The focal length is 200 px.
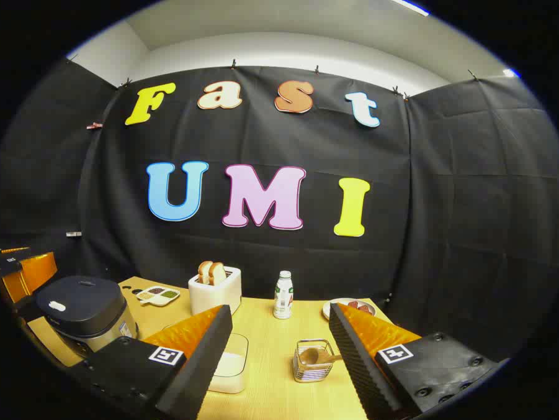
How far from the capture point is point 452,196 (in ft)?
2.361

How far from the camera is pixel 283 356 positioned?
382mm

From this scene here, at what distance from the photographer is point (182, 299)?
664 mm

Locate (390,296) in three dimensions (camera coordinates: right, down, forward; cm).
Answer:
(64.4, 56.1, 92.0)

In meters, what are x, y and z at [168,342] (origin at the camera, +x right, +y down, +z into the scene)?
(-0.060, 0.079, 0.070)

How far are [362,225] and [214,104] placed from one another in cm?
104.3

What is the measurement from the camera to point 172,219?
832 millimetres

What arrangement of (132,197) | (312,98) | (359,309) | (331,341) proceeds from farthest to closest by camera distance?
(312,98) → (132,197) → (359,309) → (331,341)

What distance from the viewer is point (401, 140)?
39.22 inches

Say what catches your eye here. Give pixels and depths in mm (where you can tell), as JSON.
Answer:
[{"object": "yellow table", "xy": [279, 394]}, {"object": "white toaster", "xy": [215, 288], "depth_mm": 525}, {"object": "rice cooker", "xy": [84, 310]}, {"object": "divided dish", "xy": [158, 294], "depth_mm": 633}, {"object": "small bottle", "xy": [283, 294], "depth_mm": 601}, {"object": "white rice container", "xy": [231, 368]}]

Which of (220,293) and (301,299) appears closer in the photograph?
(220,293)

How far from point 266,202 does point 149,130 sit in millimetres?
785

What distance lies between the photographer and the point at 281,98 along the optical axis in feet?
3.006

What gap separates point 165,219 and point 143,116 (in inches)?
27.09

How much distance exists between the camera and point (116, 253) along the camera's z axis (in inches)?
28.94

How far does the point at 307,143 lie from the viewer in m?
0.922

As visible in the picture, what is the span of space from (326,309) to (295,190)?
1.934 ft

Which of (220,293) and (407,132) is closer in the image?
(220,293)
